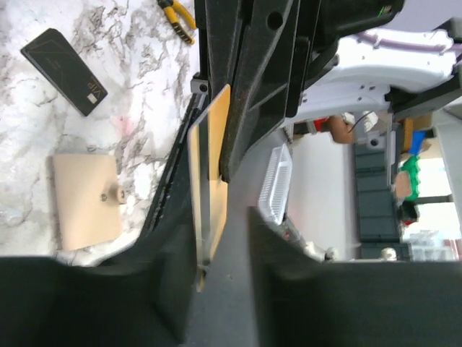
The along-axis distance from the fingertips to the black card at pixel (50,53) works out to 0.225 m.
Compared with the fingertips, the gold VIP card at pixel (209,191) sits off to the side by 0.003 m to the left.
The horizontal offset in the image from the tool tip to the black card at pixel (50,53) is 0.197 m to the left.
